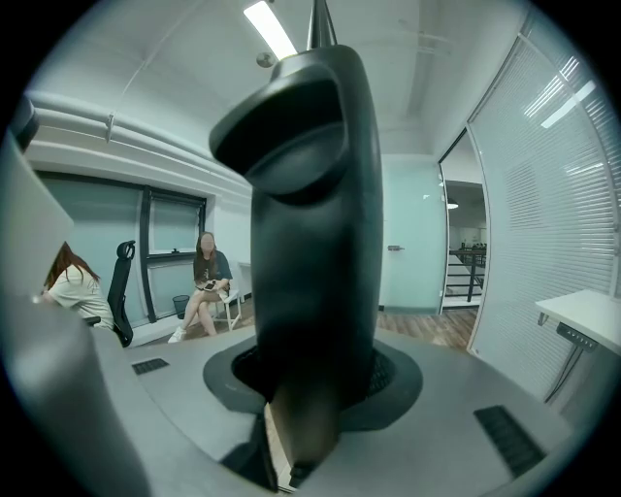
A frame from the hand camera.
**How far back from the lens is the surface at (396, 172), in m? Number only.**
1.956

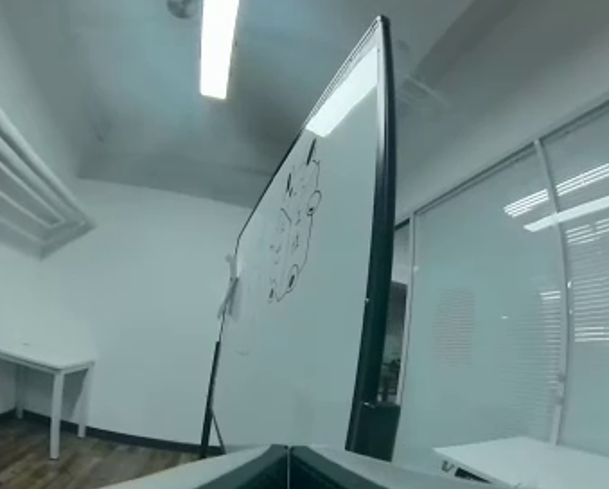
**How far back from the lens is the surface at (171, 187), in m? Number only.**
2.788

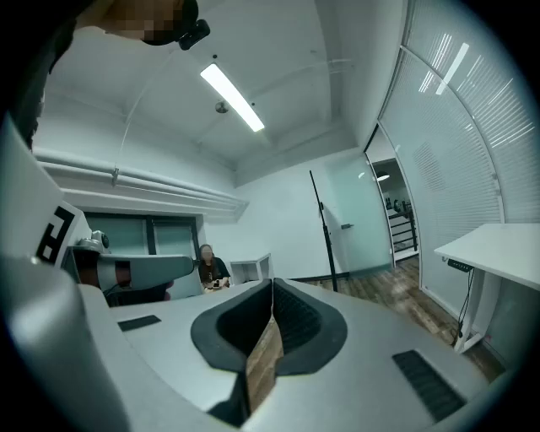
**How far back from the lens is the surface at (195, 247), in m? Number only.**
2.367

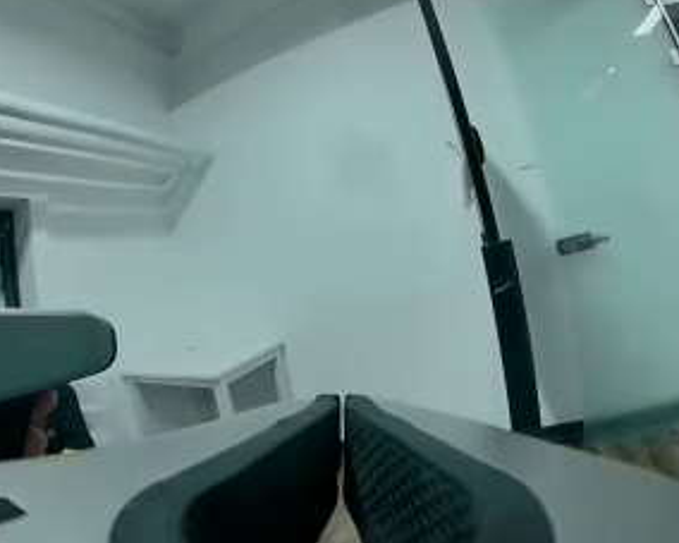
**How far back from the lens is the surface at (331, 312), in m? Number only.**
2.118

